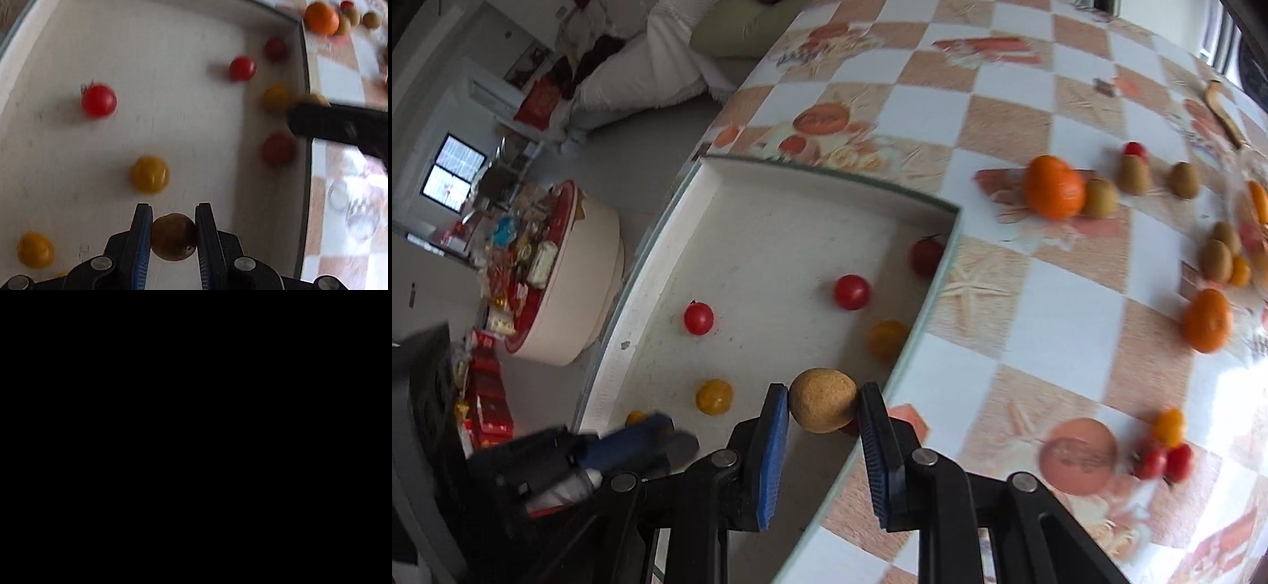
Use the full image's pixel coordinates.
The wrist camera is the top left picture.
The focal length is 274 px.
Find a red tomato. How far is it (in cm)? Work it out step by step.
Location: (99, 101)
Edge pixels: (80, 100), (117, 100)
Size in the image = 117 - 80 = 37 px
Real size ~ 2.3 cm
Distance = focal length * real size / size in the image = 274 * 2.3 / 37 = 17.0 cm
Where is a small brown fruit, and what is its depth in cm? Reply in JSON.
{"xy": [174, 236], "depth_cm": 10.9}
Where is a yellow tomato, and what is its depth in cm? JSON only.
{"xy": [35, 249], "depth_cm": 12.4}
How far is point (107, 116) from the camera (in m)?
0.163
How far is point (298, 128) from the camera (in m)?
0.124
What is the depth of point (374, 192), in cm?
20.5
